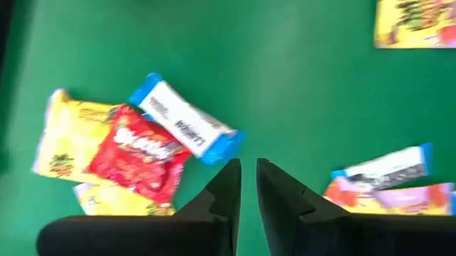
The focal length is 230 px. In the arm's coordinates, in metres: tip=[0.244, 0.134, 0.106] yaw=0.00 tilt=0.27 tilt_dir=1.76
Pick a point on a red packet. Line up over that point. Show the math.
Red packet: pixel (139, 152)
Where the gripper would land: (246, 140)
Offset right in the image ~ -0.100 m
Offset up in the image ~ -0.009 m
Image right, in the arm's axes = (cos(yaw), sin(yaw)) = (cos(0.00), sin(0.00)) = (1.000, 0.000)
Image up, in the arm's axes = (-sin(yaw), cos(yaw)) = (0.000, 1.000)
Move = offset right * image right + offset up * image up = -0.100 * (1.000, 0.000) + (-0.009) * (0.000, 1.000) = (-0.100, -0.009) m
Goal = tip + move = (0.244, 0.134) + (-0.100, -0.009) = (0.144, 0.125) m
Distance to move = sqrt((-0.100)**2 + (-0.009)**2) = 0.100 m
Lined up before moving (within 0.02 m)? 0.100 >= 0.02, so no
